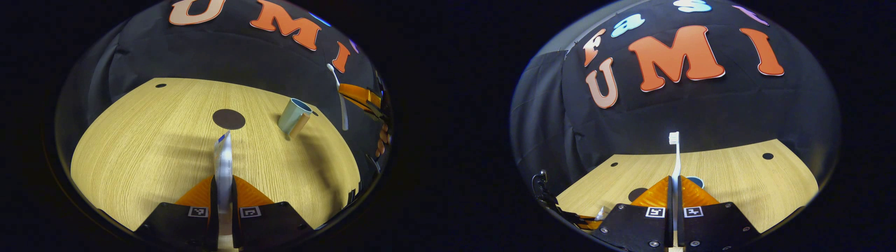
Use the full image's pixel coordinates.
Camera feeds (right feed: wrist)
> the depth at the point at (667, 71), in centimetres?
It's roughly 41.8 cm from the lens.
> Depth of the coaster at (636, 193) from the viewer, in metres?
It's roughly 0.344 m from the lens.
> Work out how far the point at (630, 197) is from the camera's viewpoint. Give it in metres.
Close to 0.324 m.
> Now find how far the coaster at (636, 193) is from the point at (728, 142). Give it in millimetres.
I'd say 492 mm.
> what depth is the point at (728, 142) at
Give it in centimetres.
The depth is 52.0 cm.
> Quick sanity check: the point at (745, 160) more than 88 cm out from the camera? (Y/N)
N
